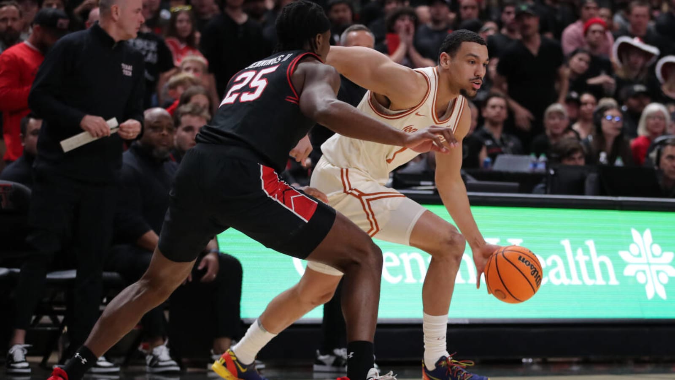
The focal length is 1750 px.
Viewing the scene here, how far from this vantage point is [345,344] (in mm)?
13750

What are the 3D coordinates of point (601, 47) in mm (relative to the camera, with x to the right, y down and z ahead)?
(4249, -2286, 28234)

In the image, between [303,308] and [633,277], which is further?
[633,277]

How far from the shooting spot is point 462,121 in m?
10.8

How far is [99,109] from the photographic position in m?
13.0

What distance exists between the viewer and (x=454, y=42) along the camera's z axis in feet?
35.3

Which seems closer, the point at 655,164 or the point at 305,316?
the point at 305,316

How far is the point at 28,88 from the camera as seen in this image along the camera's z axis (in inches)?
618

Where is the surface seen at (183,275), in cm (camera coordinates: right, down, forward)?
(-80, 45, 917)

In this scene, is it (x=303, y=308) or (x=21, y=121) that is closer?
(x=303, y=308)

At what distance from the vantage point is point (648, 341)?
50.3ft

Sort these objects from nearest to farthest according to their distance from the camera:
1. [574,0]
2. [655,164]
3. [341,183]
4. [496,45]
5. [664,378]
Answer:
[341,183] < [664,378] < [655,164] < [496,45] < [574,0]

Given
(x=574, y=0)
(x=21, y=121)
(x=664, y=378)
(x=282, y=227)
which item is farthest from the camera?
(x=574, y=0)

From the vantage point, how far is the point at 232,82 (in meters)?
9.33

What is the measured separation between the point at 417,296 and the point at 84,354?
5646 mm

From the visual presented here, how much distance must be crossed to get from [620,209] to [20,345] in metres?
5.73

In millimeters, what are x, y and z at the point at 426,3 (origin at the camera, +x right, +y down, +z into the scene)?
(1387, -2895, 27250)

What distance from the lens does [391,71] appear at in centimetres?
1037

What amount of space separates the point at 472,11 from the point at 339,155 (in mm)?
16226

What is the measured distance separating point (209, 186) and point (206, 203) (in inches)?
4.4

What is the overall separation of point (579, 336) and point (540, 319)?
0.40 meters

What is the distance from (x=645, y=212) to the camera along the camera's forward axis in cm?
1570

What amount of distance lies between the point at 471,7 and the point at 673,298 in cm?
1175
